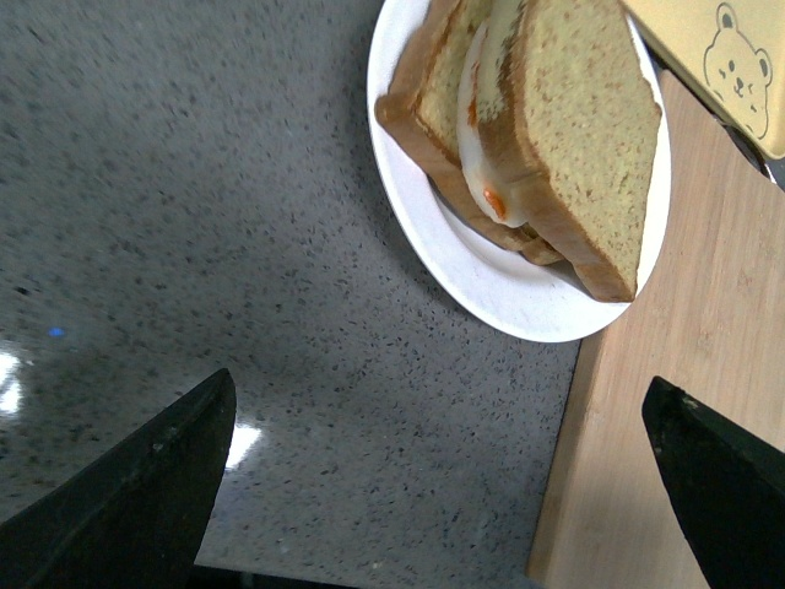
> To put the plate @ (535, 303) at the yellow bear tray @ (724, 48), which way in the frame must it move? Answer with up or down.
Up.
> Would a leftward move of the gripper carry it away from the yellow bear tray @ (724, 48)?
Yep.
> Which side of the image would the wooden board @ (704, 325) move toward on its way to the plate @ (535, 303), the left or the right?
Left.
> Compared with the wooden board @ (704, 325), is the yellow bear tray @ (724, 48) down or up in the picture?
Up.
